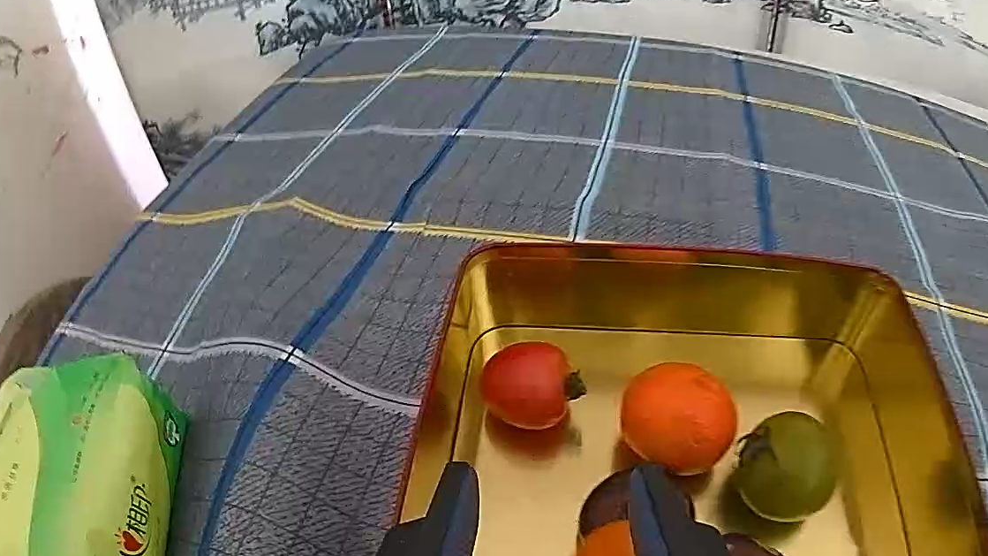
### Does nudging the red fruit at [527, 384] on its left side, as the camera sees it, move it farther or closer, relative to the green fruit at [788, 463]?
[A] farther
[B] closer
[B] closer

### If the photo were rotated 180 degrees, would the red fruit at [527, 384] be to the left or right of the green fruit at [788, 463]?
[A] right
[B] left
[A] right

